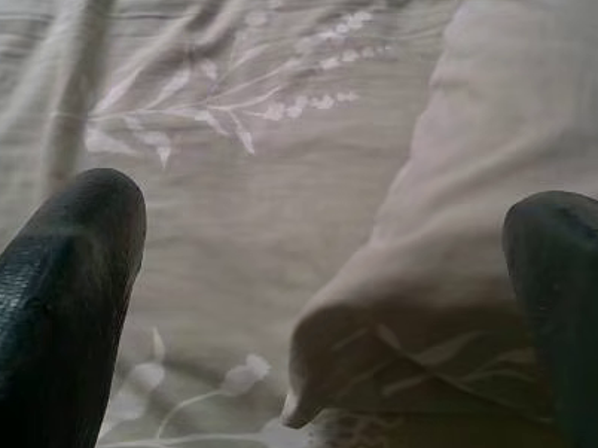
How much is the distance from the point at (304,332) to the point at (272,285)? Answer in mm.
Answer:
61 millimeters
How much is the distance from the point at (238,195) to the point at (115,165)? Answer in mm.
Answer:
83 millimeters
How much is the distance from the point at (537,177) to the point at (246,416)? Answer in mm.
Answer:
183 millimeters
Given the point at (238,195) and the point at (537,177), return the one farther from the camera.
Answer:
The point at (238,195)
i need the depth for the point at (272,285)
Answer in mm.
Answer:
338 millimeters
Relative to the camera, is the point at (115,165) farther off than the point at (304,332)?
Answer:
Yep
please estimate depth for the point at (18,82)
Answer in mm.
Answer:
405 millimeters
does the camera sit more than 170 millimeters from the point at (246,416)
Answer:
Yep
